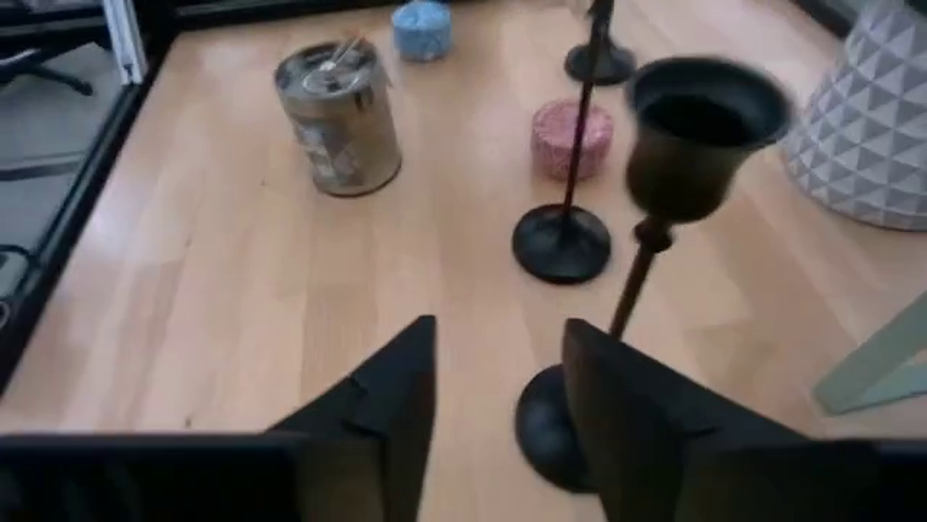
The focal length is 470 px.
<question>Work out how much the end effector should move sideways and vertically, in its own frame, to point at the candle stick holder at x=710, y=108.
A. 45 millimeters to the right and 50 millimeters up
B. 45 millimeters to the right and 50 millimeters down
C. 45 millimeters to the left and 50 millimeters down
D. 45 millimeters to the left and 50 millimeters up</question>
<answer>A</answer>
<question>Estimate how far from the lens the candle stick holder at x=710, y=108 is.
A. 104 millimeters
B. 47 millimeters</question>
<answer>A</answer>
